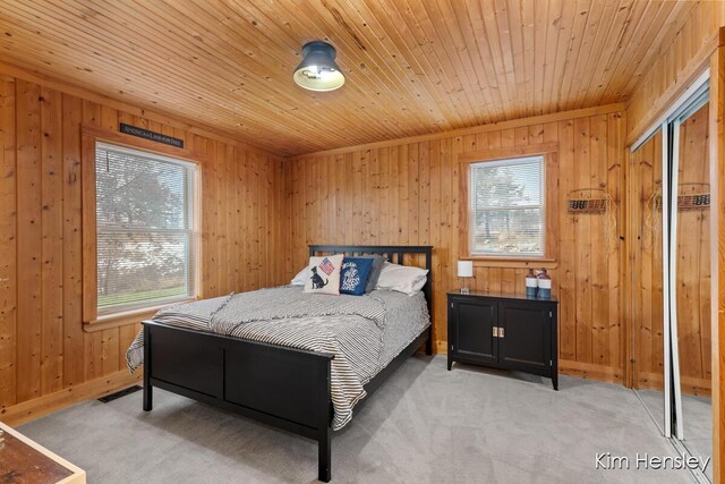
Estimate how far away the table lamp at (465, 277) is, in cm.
342.8
